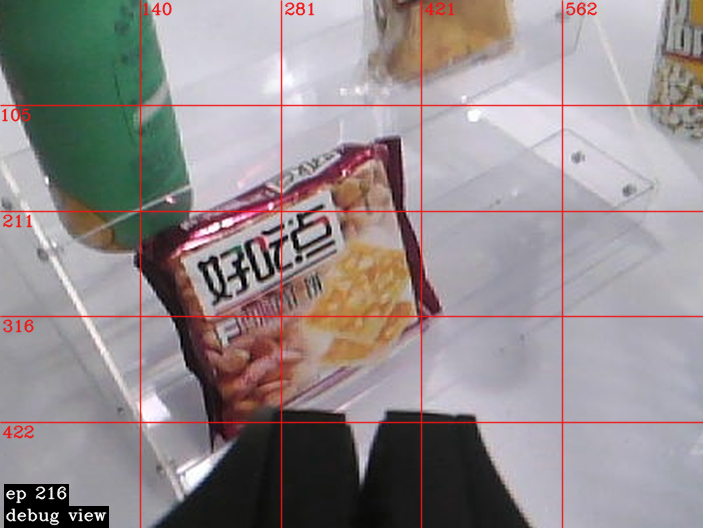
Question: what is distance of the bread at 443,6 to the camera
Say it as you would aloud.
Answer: Forty-six centimetres.

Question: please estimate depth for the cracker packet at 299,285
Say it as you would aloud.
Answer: Forty-one centimetres.

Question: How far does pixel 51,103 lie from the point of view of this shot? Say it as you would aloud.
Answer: Thirty-five centimetres.

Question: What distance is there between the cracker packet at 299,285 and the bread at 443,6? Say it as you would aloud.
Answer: Eighteen centimetres.

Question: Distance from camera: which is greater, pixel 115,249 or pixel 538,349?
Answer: Pixel 538,349.

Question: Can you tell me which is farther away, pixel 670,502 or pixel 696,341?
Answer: Pixel 696,341.

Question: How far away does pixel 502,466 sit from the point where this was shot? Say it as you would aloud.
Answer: Forty-four centimetres.

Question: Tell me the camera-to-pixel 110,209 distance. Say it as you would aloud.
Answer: Thirty-nine centimetres.

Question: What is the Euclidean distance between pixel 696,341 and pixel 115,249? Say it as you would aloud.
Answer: Thirty-three centimetres.

